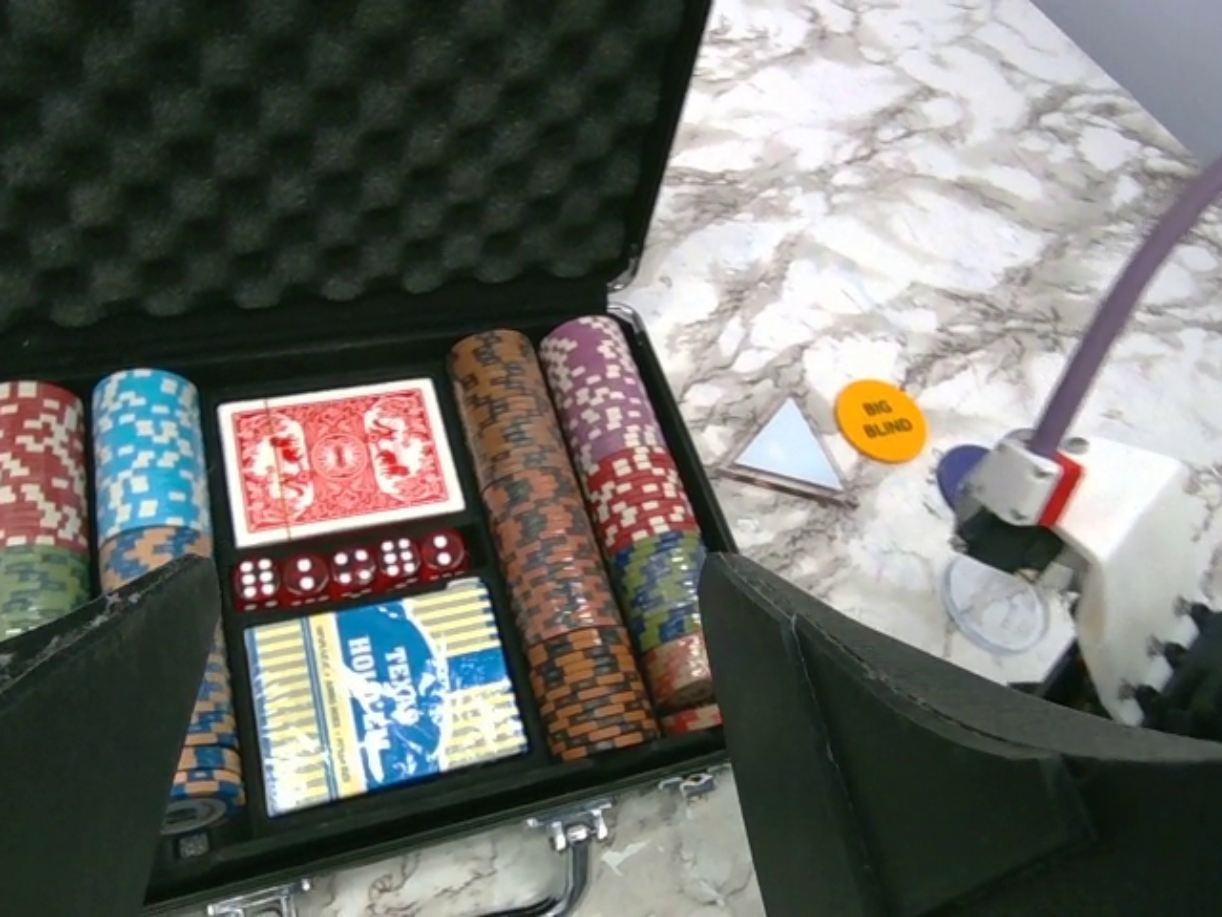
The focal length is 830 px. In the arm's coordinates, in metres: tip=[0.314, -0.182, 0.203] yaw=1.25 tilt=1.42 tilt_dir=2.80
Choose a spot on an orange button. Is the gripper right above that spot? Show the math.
Orange button: pixel (879, 415)
Going straight down, the gripper lands at: (403, 761)
Gap right in the image: about 0.236 m
Gap up in the image: about 0.182 m
Image right, in the arm's axes = (cos(yaw), sin(yaw)) = (cos(1.25), sin(1.25)) = (0.315, 0.949)
Image up, in the arm's axes = (-sin(yaw), cos(yaw)) = (-0.949, 0.315)
Move = gap right * image right + gap up * image up = 0.236 * (0.315, 0.949) + 0.182 * (-0.949, 0.315) = (-0.098, 0.281) m
New position = tip + move = (0.314, -0.182) + (-0.098, 0.281) = (0.216, 0.099) m
Distance to move = sqrt((-0.098)^2 + 0.281^2) = 0.298 m
Lined up (within 0.02 m)? 0.298 >= 0.02, so no
